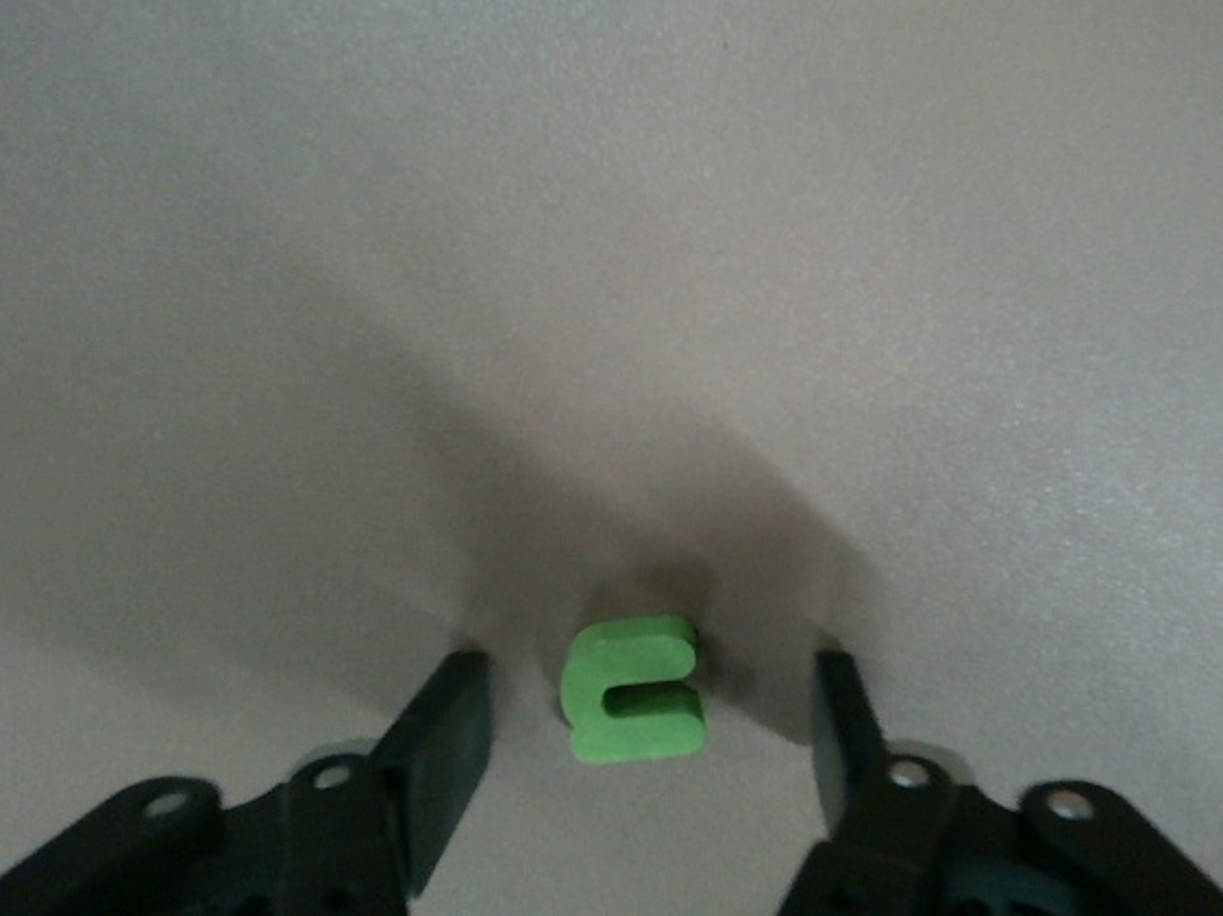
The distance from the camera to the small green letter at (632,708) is 14.4 centimetres.
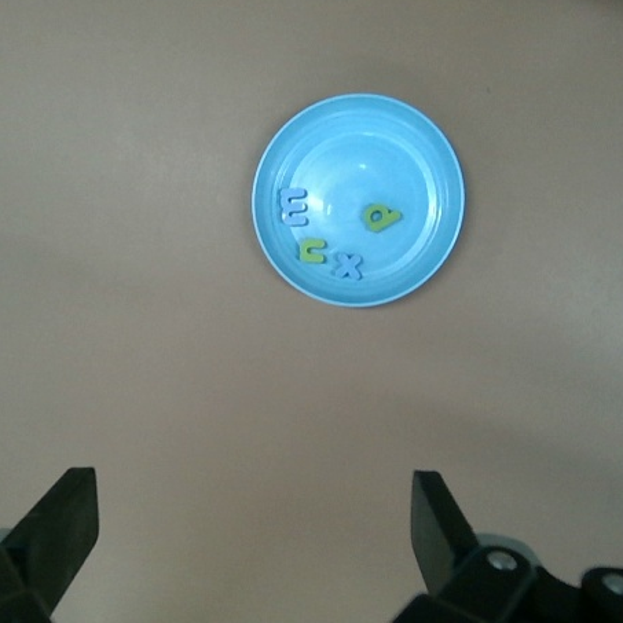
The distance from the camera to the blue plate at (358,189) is 52.2 centimetres.
